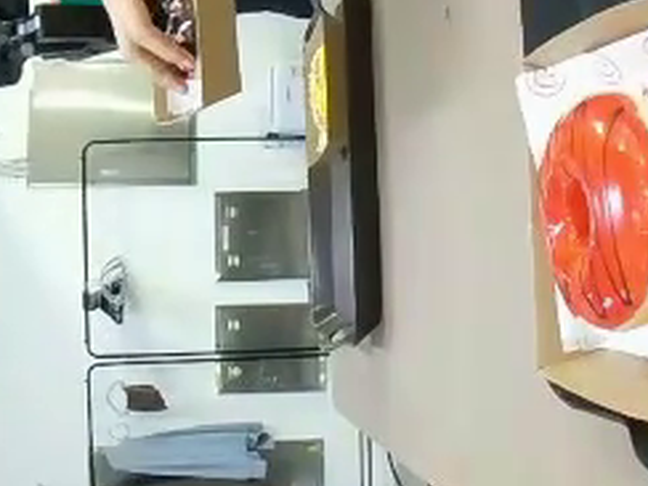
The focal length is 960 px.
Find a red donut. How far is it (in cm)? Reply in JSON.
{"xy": [604, 173], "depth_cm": 34.1}
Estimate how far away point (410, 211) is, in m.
0.788
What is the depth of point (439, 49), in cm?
68.3
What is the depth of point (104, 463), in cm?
415.1
